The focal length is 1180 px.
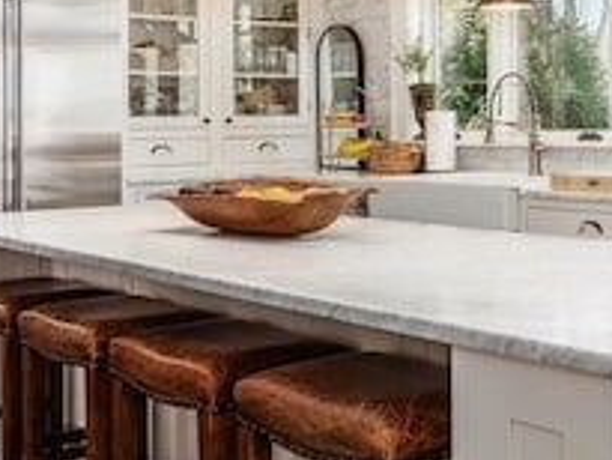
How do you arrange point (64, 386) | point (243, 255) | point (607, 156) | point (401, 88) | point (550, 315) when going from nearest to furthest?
point (550, 315) < point (243, 255) < point (64, 386) < point (607, 156) < point (401, 88)

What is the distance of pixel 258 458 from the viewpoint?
2.21 m

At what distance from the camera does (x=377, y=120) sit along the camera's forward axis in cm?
639

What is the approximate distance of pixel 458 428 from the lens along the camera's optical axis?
1.78m

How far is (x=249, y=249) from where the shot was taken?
2763mm

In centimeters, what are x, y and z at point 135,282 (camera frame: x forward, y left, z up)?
(329, 44, -13)

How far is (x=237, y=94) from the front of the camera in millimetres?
6479

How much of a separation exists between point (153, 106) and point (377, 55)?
1.17 metres

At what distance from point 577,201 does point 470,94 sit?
172cm

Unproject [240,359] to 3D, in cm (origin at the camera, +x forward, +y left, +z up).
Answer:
(231, 12, -24)

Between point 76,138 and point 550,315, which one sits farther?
point 76,138

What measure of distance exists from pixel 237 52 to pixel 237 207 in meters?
3.63

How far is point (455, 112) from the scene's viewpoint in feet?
19.1

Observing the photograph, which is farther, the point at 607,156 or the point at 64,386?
the point at 607,156

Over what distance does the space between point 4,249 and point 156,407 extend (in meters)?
0.64

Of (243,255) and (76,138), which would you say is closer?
(243,255)

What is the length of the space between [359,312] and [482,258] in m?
0.66

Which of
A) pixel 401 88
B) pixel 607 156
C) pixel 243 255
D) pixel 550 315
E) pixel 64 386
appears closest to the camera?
pixel 550 315

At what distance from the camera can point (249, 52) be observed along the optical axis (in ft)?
21.3

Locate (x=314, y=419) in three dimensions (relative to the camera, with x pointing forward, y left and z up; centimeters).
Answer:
(198, -2, -31)

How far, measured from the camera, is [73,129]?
560cm

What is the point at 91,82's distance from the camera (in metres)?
5.62

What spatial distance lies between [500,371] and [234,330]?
3.21 ft
